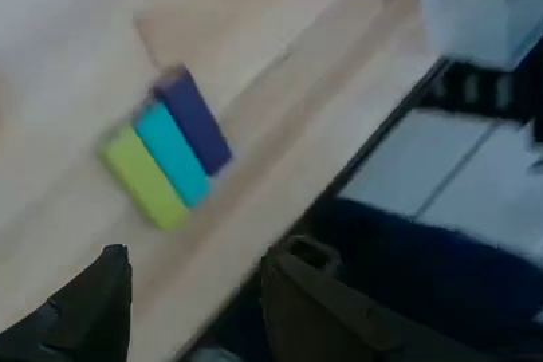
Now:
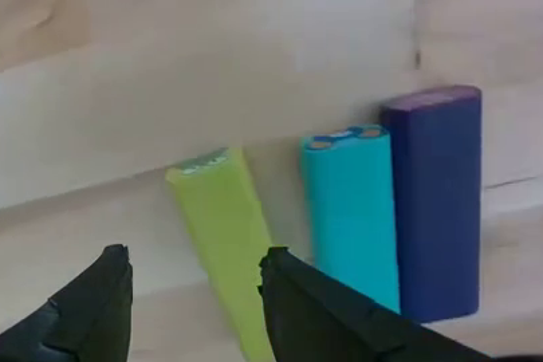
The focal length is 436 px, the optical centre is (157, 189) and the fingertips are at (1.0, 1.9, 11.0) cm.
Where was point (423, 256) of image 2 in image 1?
[202, 147]
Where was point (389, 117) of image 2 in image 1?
[158, 93]
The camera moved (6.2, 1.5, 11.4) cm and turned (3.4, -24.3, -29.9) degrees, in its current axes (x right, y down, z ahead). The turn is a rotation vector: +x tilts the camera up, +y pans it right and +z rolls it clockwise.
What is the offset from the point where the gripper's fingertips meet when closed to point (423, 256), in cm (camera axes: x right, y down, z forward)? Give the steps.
Match in image 1: (202, 147)
Lens distortion: small, but the parallax is too slight for a reliable depth
Depth by eye: about 13.7 cm
Right of the camera = (x - centre x) * depth / focal length = (423 - 157) * 13.7 / 436 = 8.4 cm
Down from the camera = (y - centre y) * depth / focal length = (256 - 189) * 13.7 / 436 = 2.1 cm
From the fingertips = (right, down, depth) - fingertips = (8.4, 2.1, 13.7) - (1.0, 1.9, 11.0) = (7.4, 0.2, 2.7) cm
Between the fingers? no
